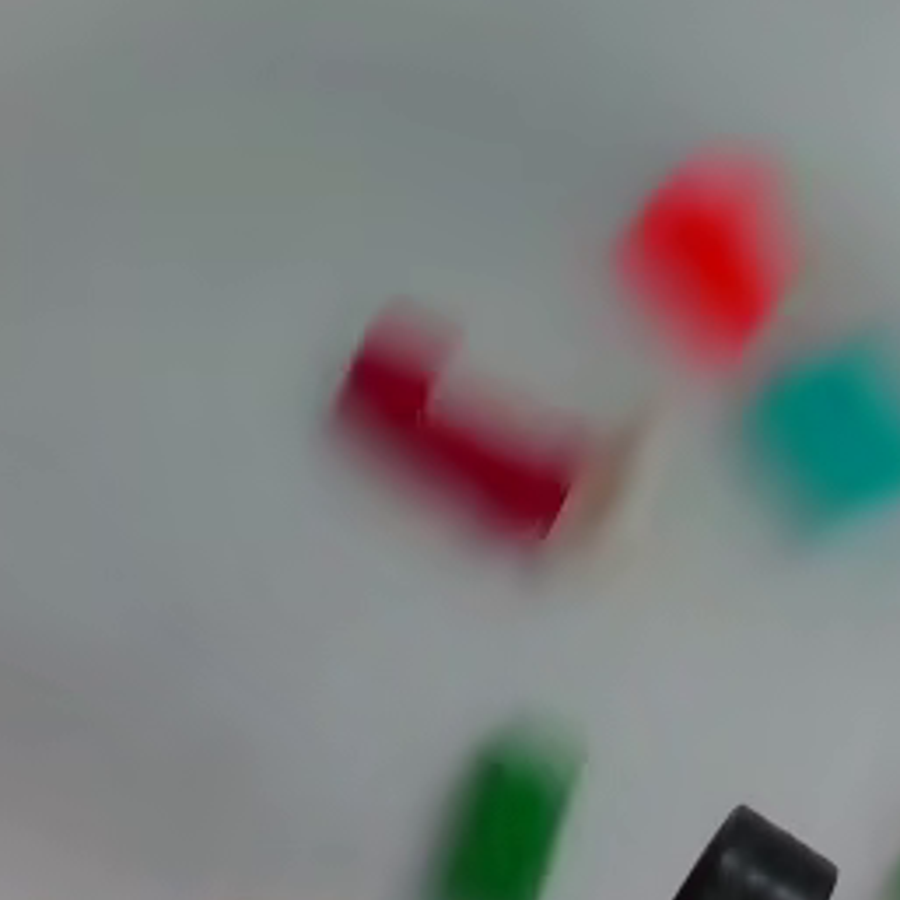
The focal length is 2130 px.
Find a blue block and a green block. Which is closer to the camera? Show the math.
Blue block: at (842, 425), depth ≈ 42.5 cm
Green block: at (516, 793), depth ≈ 34.3 cm
Depths: 34.3 < 42.5
Answer: green block
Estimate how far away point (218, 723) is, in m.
0.343
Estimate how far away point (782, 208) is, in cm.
46.6
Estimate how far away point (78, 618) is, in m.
0.348
